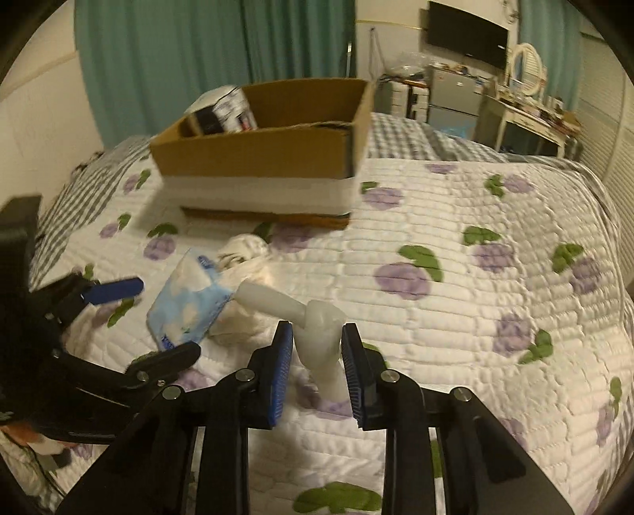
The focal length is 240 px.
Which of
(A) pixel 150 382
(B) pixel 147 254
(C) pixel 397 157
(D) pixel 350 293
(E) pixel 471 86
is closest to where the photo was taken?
(A) pixel 150 382

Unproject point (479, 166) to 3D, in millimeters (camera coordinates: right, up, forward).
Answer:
(229, 139, 266)

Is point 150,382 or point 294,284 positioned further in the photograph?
point 294,284

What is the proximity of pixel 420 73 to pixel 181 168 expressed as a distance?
1750mm

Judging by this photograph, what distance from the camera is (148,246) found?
0.831 ft

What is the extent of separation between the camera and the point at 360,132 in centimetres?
17.9

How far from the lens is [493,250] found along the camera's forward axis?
207mm

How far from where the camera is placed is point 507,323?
6.42 inches

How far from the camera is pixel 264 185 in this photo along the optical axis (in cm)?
20.6

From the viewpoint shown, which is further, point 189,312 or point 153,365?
point 189,312

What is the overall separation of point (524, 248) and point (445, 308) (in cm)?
12.5

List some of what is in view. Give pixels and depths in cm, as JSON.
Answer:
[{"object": "pack", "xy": [190, 305], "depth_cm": 14.6}, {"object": "white rolled sock", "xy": [317, 337], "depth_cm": 12.1}, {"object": "white quilt", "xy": [476, 317], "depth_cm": 17.2}]

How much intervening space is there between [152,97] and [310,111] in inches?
43.13

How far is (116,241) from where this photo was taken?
0.260 m

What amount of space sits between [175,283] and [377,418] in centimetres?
15.4

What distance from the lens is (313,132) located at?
0.158 m

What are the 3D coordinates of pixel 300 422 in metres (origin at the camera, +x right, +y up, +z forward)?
(-0.011, -0.104, 0.139)

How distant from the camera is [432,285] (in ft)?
0.637
